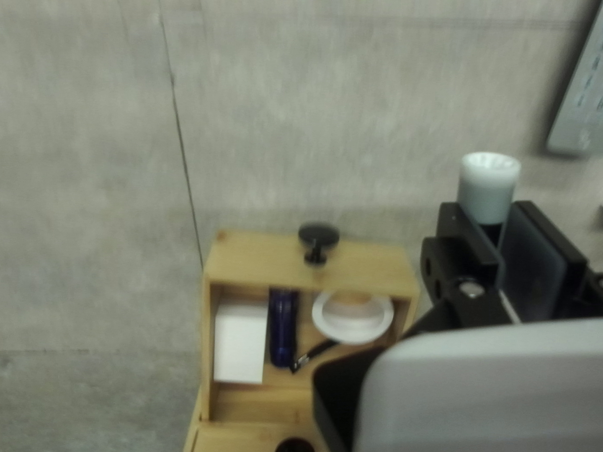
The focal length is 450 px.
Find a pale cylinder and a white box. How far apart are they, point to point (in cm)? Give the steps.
Pale cylinder: pixel (489, 186), depth ≈ 14.6 cm
White box: pixel (240, 342), depth ≈ 38.2 cm
Difference in the image plane ≈ 16.6 cm
Depth difference = 38.2 − 14.6 = 23.6 cm
Straight-line distance = √(difference in the image plane² + depth difference²) = √(16.6² + 23.6²) = 28.9 cm
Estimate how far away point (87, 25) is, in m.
0.28
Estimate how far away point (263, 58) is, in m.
0.30
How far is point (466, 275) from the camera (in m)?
0.12
